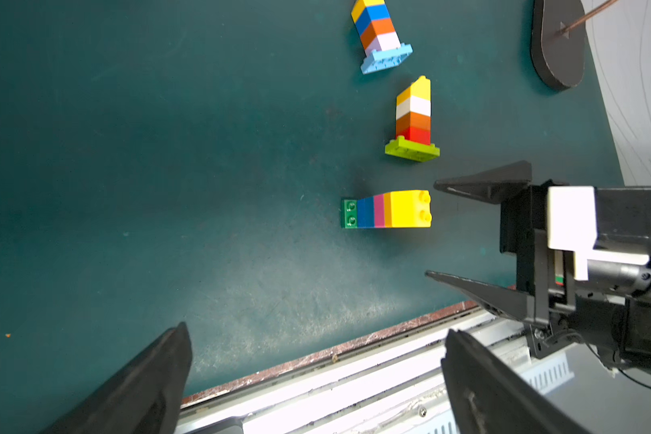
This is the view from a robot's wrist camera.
Depth reading at the yellow brick at (406, 205)?
25.3 centimeters
Does reaching the yellow brick at (406, 205) mean moving the hand left or right?
Right
How far into the scene is the green brick at (347, 203), counting from the camera?
31.7 centimeters
I'm aiming for the green brick at (347, 203): left or right from here?
Right
